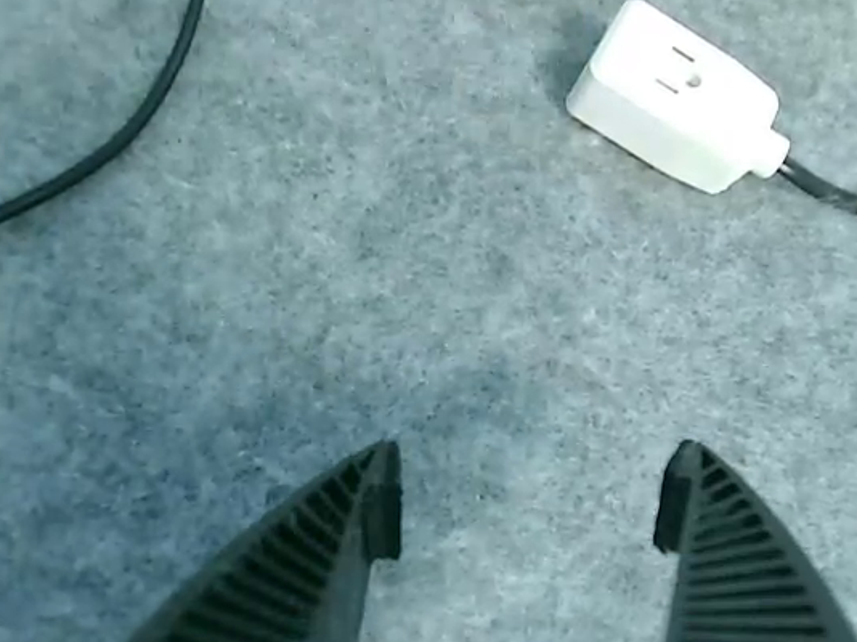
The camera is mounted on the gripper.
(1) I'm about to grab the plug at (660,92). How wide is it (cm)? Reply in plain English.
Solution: The width of the plug at (660,92) is 3.4 cm.
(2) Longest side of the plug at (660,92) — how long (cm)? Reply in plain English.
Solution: At full length, the plug at (660,92) measures close to 5.7 cm.
